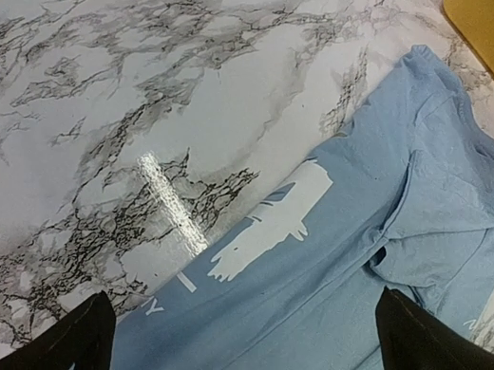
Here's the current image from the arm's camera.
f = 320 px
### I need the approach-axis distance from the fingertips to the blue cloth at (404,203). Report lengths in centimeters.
15.9

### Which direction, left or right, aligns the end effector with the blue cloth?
right

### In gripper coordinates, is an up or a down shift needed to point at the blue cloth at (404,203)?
down

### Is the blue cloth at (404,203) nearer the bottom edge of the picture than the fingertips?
no

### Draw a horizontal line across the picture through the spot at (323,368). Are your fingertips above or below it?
above

